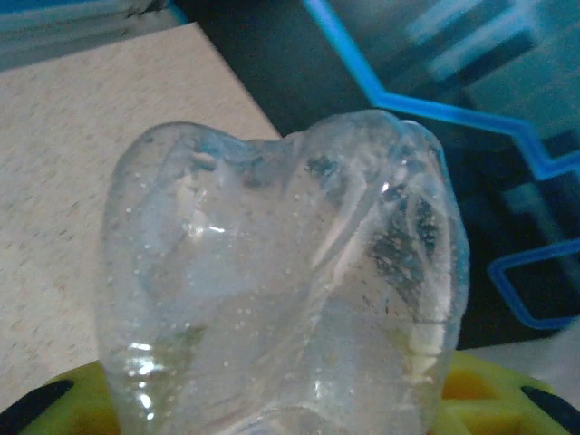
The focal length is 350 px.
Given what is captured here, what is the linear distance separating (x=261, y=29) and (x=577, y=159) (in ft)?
1.237

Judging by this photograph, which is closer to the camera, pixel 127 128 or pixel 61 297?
pixel 61 297

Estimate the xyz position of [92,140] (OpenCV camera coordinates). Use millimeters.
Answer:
(-180, -71, 321)

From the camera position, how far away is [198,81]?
1.411 feet

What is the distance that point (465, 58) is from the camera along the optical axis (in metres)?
0.351

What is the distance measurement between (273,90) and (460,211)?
0.944 feet

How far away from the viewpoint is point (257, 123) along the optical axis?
1.567 feet

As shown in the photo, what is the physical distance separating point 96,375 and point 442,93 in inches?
15.98

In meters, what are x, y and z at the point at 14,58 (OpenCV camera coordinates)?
(-0.236, -0.136, 0.300)

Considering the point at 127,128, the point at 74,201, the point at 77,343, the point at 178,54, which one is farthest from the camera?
the point at 178,54

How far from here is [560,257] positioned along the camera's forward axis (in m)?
0.418

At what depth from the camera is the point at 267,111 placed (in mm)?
488

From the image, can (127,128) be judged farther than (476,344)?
No

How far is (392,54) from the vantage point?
378 millimetres

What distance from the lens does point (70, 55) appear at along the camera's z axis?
33.3 cm

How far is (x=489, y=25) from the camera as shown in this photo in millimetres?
328

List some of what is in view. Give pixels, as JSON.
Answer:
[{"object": "crumpled clear bottle", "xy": [281, 290]}]

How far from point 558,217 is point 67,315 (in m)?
0.495
